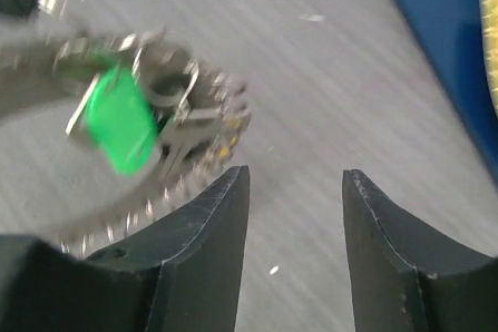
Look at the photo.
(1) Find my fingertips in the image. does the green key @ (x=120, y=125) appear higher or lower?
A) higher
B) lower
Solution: A
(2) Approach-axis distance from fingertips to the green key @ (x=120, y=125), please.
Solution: 8 mm
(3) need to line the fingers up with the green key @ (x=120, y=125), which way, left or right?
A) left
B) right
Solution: A
